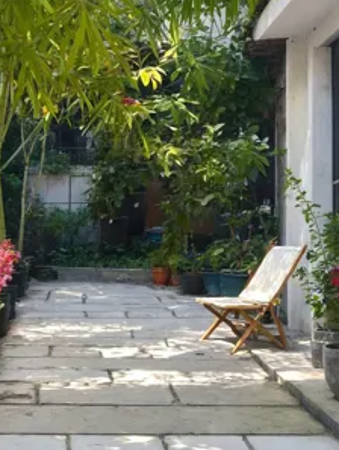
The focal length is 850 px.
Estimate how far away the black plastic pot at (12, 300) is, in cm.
742.4
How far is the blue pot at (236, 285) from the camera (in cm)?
891.4
